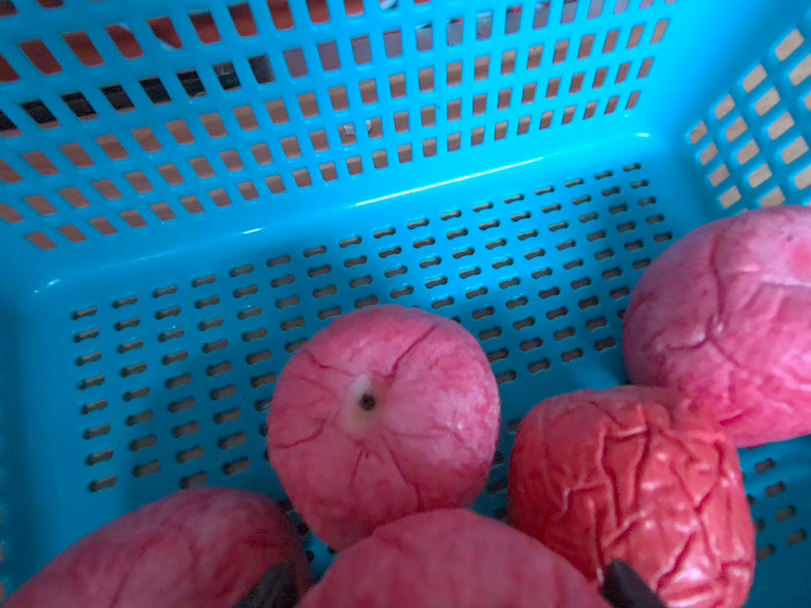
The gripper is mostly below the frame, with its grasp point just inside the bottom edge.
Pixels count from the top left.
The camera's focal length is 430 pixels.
What about the teal basket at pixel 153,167, within 0.07 meters of the jaw tips?
A) Yes
B) No
B
distance from fingertips to the bare round red-pink apple at pixel 766,318?
A) 0.032 meters
B) 0.196 meters
C) 0.107 meters
D) 0.058 meters
C
